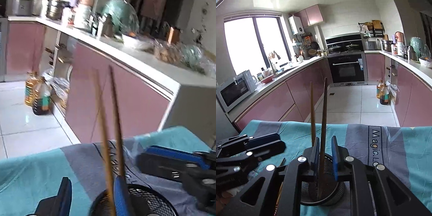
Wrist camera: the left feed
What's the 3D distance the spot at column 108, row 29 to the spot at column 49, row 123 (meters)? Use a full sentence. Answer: The distance separating the spot at column 108, row 29 and the spot at column 49, row 123 is roughly 1.0 m.
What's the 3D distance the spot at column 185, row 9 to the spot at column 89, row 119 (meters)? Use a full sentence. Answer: The distance separating the spot at column 185, row 9 and the spot at column 89, row 119 is roughly 4.1 m.
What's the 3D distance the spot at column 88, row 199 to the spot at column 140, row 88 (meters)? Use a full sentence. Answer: The distance separating the spot at column 88, row 199 and the spot at column 140, row 88 is roughly 0.6 m.
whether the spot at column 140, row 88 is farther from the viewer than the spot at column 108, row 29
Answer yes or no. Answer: No.
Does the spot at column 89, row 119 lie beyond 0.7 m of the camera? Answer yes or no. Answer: Yes.
